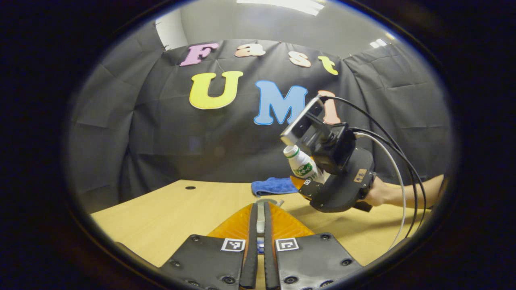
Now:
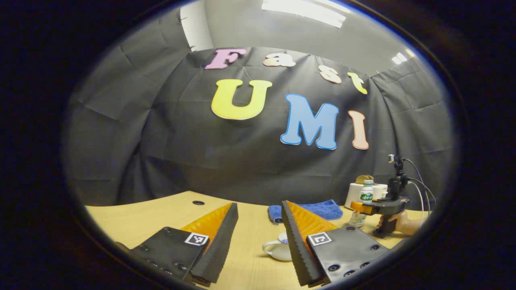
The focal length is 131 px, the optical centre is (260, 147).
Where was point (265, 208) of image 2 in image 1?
[249, 184]
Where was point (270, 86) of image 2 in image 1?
[241, 76]
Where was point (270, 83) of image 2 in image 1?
[241, 73]
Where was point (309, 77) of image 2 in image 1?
[279, 64]
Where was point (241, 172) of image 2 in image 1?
[223, 155]
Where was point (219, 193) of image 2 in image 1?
[207, 177]
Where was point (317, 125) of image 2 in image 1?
[287, 105]
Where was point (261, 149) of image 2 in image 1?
[238, 132]
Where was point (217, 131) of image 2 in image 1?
[196, 121]
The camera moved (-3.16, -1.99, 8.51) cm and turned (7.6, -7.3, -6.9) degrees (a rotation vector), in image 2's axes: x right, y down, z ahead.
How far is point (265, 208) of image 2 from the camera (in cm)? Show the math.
Same point in image 1: (249, 184)
Lens distortion: too large to triangulate
Depth by eye ≈ 60.5 cm
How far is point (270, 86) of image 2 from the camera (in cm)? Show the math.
Same point in image 1: (241, 76)
Lens distortion: too large to triangulate
Depth by eye ≈ 73.0 cm
